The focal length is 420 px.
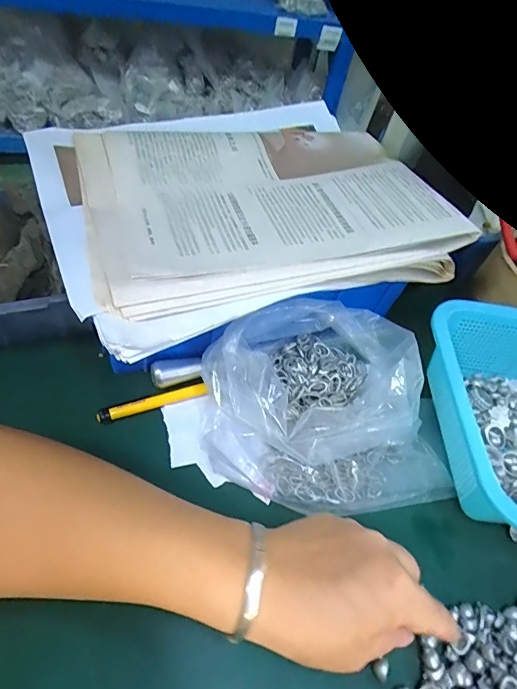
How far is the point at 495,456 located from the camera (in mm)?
352

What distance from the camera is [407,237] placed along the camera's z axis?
0.31 m

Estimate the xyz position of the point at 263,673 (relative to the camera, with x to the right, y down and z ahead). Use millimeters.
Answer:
(3, 191, 247)

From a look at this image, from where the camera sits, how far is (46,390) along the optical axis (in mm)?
346

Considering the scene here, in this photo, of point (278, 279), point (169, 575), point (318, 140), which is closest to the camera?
point (169, 575)

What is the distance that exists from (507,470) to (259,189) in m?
0.31

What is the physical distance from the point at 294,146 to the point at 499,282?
0.755 ft

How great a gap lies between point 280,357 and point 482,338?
0.19 metres

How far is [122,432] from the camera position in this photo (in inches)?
12.56

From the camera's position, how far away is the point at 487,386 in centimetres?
39.9

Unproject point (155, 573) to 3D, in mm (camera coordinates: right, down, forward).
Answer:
(-50, 113, 208)

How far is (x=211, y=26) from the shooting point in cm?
137.2

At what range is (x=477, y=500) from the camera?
0.31m

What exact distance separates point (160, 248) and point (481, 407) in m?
0.31

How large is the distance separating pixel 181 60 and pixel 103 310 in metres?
1.49

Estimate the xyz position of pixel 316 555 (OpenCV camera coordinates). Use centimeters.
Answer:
(3.1, 11.0, 22.2)

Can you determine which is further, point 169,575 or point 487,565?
point 487,565

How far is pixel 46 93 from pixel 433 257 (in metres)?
1.60

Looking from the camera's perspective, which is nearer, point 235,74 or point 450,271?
point 450,271

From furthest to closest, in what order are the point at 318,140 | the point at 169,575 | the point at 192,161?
the point at 318,140
the point at 192,161
the point at 169,575

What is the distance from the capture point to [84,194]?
1.047 feet

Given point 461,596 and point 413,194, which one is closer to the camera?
point 461,596

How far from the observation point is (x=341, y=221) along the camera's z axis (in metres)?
0.33
